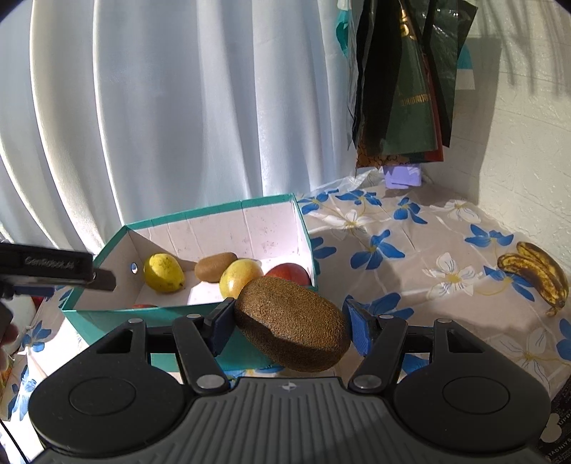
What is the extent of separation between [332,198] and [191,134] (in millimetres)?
348

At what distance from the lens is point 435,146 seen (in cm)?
33.7

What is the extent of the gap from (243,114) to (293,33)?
0.697 feet

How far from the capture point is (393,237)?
432mm

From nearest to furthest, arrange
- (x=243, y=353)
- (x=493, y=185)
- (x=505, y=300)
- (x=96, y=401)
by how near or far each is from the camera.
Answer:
(x=96, y=401)
(x=243, y=353)
(x=505, y=300)
(x=493, y=185)

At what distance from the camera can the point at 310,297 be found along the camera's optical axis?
0.122 m

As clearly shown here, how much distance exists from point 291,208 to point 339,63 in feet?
1.241

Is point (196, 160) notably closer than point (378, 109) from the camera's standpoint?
No

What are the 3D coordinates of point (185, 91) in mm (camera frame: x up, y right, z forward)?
(304, -213, 456)

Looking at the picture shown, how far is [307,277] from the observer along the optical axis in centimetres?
30.6

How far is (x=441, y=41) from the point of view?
0.881 feet

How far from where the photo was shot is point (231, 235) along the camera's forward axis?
1.351 feet

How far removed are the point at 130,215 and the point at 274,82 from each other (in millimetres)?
427

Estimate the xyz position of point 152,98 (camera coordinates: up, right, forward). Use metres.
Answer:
(0.285, -0.275, 0.429)

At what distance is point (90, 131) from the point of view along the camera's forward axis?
0.403 meters

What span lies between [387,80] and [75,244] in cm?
75.9

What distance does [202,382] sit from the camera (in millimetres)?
55

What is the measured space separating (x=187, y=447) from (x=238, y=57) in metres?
0.598

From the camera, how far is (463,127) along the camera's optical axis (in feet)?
1.478

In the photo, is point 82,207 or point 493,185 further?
point 82,207

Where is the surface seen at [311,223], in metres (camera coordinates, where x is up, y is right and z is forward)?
(0.032, 0.044, 0.522)

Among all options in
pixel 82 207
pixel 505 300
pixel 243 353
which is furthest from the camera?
pixel 82 207

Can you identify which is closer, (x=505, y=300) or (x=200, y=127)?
(x=505, y=300)
